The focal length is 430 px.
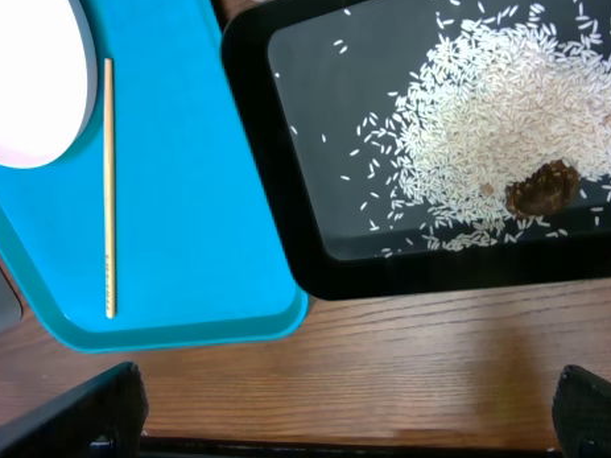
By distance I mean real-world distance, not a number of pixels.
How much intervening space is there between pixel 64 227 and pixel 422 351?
13.22 inches

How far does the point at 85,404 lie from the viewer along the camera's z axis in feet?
0.258

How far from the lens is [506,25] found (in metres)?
0.224

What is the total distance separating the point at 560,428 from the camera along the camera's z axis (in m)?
0.088

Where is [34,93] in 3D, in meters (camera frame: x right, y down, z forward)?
(-0.207, -0.105, 0.350)

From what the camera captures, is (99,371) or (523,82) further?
(99,371)

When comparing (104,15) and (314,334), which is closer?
(104,15)

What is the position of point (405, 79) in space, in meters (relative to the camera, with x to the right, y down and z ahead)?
(0.061, -0.090, 0.255)

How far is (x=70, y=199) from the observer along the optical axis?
1.290ft

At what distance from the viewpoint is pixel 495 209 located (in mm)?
265

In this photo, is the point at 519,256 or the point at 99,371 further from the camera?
the point at 99,371

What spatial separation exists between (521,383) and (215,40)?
32.6 centimetres

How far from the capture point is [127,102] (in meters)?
0.332

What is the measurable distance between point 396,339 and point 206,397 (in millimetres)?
219

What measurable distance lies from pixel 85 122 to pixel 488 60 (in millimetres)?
291

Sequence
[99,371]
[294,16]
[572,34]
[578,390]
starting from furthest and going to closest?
1. [99,371]
2. [294,16]
3. [572,34]
4. [578,390]

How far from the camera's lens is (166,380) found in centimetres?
45.3

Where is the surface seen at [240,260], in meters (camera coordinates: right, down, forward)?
(-0.051, 0.026, 0.354)

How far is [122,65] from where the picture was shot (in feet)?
1.054

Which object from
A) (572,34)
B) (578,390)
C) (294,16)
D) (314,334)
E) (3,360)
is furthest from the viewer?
(3,360)

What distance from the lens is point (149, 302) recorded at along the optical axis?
41.2 centimetres

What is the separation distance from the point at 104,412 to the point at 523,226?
0.840 ft

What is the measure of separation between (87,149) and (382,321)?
274 mm
